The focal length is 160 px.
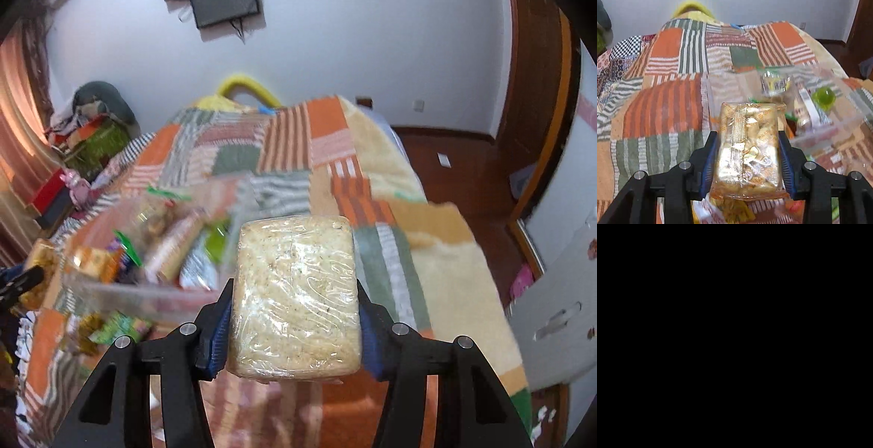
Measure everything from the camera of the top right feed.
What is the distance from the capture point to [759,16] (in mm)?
1419

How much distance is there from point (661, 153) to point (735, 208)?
150 mm

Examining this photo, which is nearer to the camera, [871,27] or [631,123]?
[631,123]

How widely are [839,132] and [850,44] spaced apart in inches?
88.88

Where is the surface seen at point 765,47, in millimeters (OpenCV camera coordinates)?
(118, -258, 591)

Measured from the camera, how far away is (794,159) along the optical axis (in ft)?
0.28

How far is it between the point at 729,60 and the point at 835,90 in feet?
1.11

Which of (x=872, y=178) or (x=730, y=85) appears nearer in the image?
(x=872, y=178)

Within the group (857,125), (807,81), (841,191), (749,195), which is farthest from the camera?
(807,81)

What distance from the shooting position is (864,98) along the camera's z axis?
1.001 feet

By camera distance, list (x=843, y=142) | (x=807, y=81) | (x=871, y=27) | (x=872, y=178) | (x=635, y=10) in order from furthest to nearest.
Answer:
(x=871, y=27) > (x=635, y=10) > (x=807, y=81) > (x=843, y=142) > (x=872, y=178)

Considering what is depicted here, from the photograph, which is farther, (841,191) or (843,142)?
(843,142)

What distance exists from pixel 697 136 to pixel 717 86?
0.14 meters

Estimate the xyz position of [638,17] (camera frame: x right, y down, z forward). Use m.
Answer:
(-0.950, -0.858, 1.107)

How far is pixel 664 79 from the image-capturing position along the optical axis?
465 mm

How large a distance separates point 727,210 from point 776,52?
564mm

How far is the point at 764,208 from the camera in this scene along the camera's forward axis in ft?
0.61

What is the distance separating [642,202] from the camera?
2.09 inches

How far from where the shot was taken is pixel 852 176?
6.0 centimetres

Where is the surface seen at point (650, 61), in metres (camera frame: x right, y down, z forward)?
(-0.310, -0.174, 0.496)

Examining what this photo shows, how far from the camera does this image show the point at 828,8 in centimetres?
140.7

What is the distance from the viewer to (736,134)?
0.363 feet

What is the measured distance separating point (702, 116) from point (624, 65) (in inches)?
29.49
